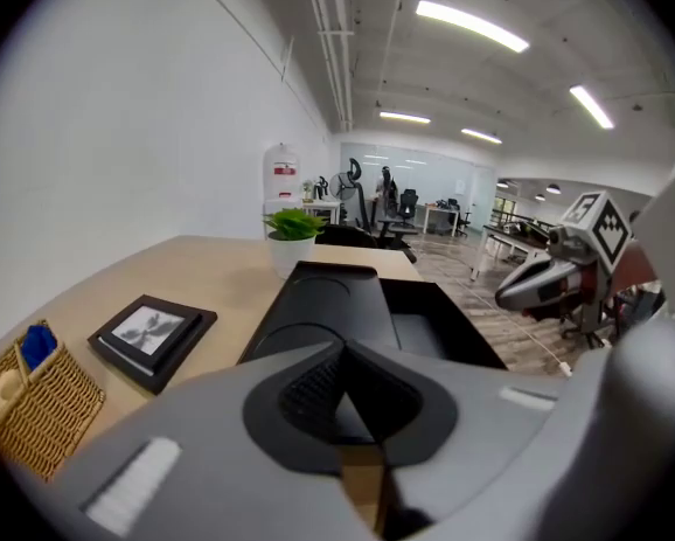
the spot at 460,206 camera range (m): 4.17
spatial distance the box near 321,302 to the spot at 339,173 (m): 4.87
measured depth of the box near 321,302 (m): 0.21
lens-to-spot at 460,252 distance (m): 3.10
